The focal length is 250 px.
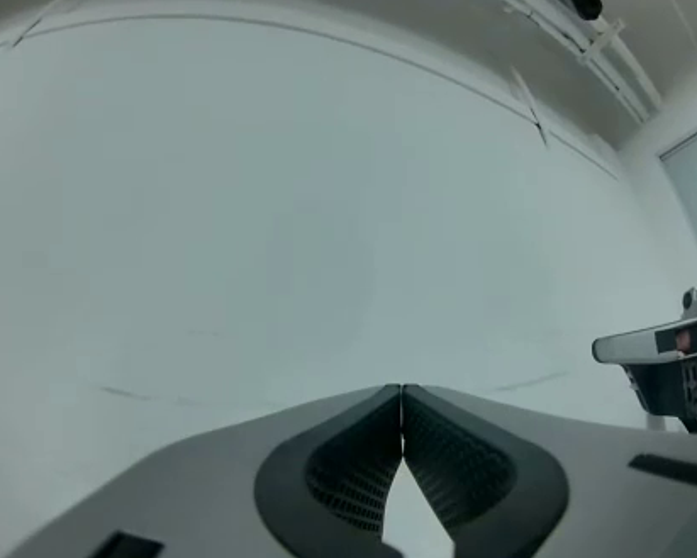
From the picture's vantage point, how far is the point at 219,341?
15.70 inches

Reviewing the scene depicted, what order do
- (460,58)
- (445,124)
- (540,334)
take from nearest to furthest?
(540,334), (445,124), (460,58)

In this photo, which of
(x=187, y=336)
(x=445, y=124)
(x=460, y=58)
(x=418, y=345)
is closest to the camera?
(x=187, y=336)

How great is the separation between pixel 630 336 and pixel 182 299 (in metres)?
0.580

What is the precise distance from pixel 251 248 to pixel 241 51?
25.32 inches

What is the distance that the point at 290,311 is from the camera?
1.435 feet

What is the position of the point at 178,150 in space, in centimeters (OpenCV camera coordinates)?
(-36.6, -26.0, 47.1)

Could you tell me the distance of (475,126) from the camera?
2.396 ft

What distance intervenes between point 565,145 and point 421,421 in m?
1.571

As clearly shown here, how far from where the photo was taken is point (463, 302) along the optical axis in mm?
513

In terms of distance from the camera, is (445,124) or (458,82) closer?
(445,124)

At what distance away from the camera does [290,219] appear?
484mm

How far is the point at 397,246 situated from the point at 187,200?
0.420 m

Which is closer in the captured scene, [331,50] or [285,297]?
[285,297]

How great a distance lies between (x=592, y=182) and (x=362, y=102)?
1253 mm

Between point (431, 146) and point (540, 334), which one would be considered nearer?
point (540, 334)

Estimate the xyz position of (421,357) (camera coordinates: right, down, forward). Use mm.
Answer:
(134, 150, 460)

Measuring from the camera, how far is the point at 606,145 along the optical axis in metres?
1.299

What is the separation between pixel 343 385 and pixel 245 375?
0.518ft

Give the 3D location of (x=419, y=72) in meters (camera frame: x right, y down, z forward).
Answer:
(0.233, -0.768, 0.753)

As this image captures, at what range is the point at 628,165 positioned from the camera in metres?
1.279

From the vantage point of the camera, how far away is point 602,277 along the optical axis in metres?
0.683

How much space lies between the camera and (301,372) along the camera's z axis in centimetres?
41.2
